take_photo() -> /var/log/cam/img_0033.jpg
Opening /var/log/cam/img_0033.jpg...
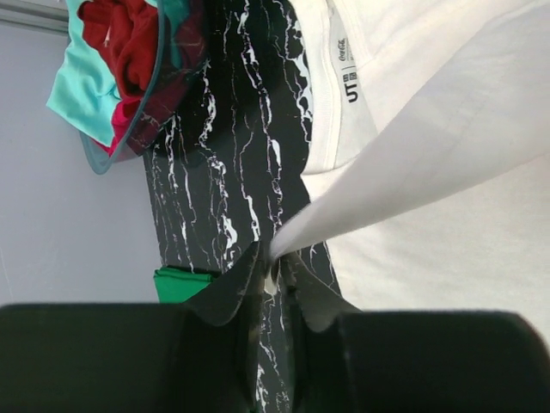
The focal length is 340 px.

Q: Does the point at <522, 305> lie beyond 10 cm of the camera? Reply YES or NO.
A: YES
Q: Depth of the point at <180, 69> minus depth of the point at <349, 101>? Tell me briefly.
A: The point at <180, 69> is farther by 10.8 cm.
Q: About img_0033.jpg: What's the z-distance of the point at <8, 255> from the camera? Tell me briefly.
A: 49.3 cm from the camera.
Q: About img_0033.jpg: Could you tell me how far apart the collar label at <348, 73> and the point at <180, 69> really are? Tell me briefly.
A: Straight line: 20.0 cm.
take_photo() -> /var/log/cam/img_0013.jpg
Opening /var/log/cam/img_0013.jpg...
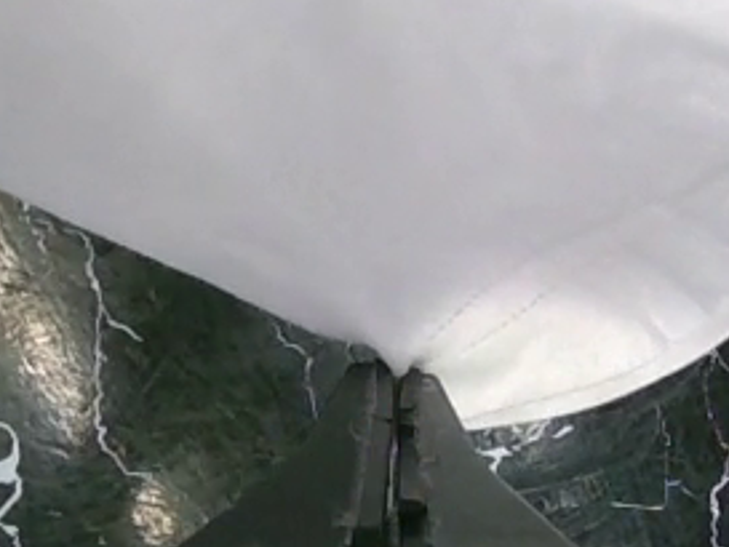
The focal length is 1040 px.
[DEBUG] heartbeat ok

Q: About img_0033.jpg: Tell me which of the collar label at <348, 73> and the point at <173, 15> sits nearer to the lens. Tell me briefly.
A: The collar label at <348, 73> sits closer.
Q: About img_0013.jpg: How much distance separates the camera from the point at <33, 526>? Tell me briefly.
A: Close to 28.1 cm.
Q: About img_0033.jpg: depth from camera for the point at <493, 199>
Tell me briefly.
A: It's about 18.9 cm away.
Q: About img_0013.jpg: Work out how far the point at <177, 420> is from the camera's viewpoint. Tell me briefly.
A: The depth is 28.0 cm.
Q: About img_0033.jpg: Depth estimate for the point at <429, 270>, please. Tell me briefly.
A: That's 22.4 cm.
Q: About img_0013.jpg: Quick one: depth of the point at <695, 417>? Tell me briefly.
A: 30.7 cm from the camera.
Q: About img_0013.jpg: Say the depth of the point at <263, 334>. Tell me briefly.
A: The camera is 27.8 cm from the point at <263, 334>.
